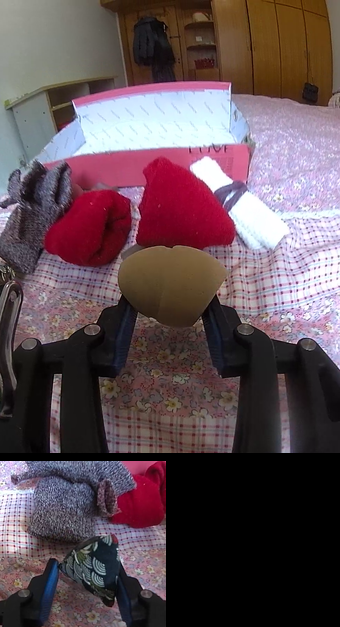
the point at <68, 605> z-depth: 14.3 cm
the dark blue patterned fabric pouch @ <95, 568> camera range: 10.3 cm
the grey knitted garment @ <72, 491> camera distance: 15.8 cm
